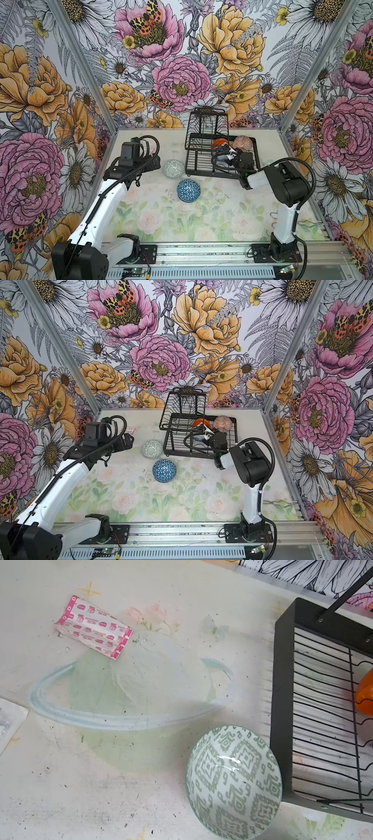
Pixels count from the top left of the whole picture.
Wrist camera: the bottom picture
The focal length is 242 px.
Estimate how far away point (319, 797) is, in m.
0.358
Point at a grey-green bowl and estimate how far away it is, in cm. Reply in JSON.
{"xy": [234, 782], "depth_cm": 32.4}
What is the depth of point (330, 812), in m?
0.351
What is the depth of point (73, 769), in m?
0.278
